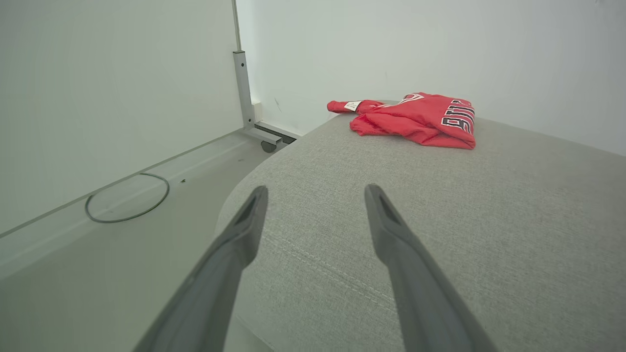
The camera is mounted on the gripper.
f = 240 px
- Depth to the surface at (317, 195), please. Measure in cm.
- The surface at (317, 195) lies at roughly 28.6 centimetres from the camera.
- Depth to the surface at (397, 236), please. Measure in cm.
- The surface at (397, 236) lies at roughly 8.1 centimetres from the camera.
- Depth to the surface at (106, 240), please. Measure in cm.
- The surface at (106, 240) lies at roughly 63.8 centimetres from the camera.
